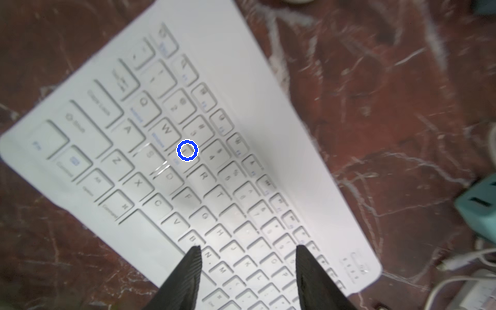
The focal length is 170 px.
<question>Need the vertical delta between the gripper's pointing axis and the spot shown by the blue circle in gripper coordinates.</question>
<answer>Just 4.1 cm up.</answer>
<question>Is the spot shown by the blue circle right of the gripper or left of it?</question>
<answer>For the spot shown by the blue circle, it's left.</answer>
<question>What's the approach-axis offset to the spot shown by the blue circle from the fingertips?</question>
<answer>Still 3.5 cm.</answer>
